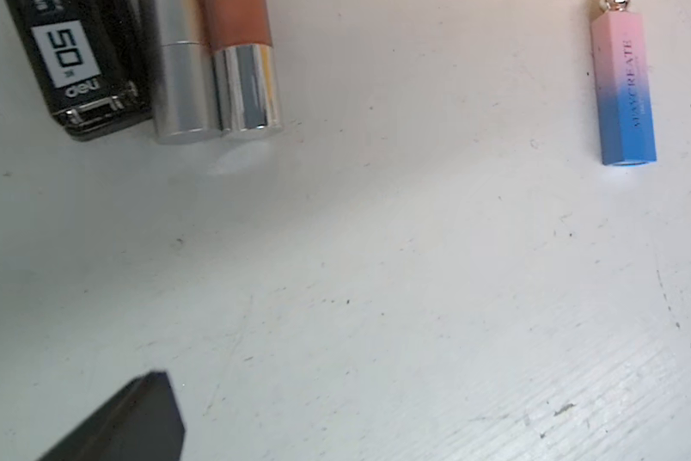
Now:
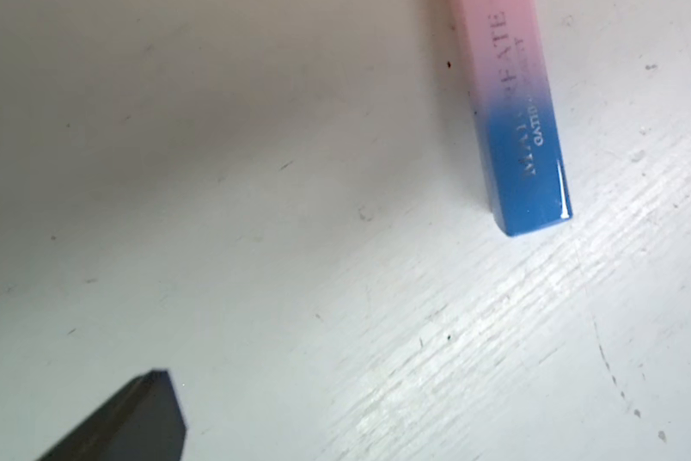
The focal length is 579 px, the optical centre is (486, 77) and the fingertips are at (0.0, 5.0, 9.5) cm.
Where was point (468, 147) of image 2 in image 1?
[591, 121]
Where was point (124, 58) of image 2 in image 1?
[428, 24]
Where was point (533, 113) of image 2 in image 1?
[641, 96]
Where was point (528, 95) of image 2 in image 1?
[639, 85]
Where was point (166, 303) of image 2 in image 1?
[419, 163]
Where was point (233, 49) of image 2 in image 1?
[481, 35]
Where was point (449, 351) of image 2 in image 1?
[569, 244]
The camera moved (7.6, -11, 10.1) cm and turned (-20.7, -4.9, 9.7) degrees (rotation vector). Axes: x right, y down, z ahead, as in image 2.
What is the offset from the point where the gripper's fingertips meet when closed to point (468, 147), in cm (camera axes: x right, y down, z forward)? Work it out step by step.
Match in image 1: (591, 121)
Lens distortion: small
With the camera's turn undone = (591, 121) rotated by (20.7, 4.9, -9.7) degrees = (637, -118)
Disparity in y = -118 − 147 = -265 px
Pixels from centre = -118 − 77 = -195 px
Depth = (focal length × move down − pixels from centre × move ahead) ÷ disparity = (579 × (-11) − (-195) × 10.1) ÷ (-265) = (-6369 − (-1969.5)) ÷ (-265) = -4399.5 ÷ (-265) = 16.6 cm
Right of the camera = (x − centre x) × depth ÷ focal length = (468 − 486) × 16.6 ÷ 579 = -0.5 cm
Down from the camera = (y − centre y) × depth ÷ focal length = (147 − 77) × 16.6 ÷ 579 = 2.0 cm
Offset = (right, down, depth) − fingertips = (-0.5, 2.0, 16.6) − (0.0, 5.0, 9.5) = (-0.5, -3.0, 7.1) cm
Would closing now pinch that exact spot? no
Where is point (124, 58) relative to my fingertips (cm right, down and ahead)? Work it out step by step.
Match in image 1: (428, 24)
Lens distortion: small
With the camera's turn undone = (428, 24) rotated by (20.7, 4.9, -9.7) degrees = (447, -195)
Disparity in x = 447 − 124 = 323 px
Pixels from centre = 447 − 486 = -39 px
Depth = (focal length × move right − pixels from centre × move ahead) ÷ disparity = (579 × 7.6 − (-39) × 10.1) ÷ 323 = (4400.4 − (-393.9)) ÷ 323 = 4794.3 ÷ 323 = 14.8 cm
Right of the camera = (x − centre x) × depth ÷ focal length = (124 − 486) × 14.8 ÷ 579 = -9.3 cm
Down from the camera = (y − centre y) × depth ÷ focal length = (58 − 77) × 14.8 ÷ 579 = -0.5 cm
Offset = (right, down, depth) − fingertips = (-9.3, -0.5, 14.8) − (0.0, 5.0, 9.5) = (-9.3, -5.5, 5.3) cm
Would closing now pinch that exact spot? no
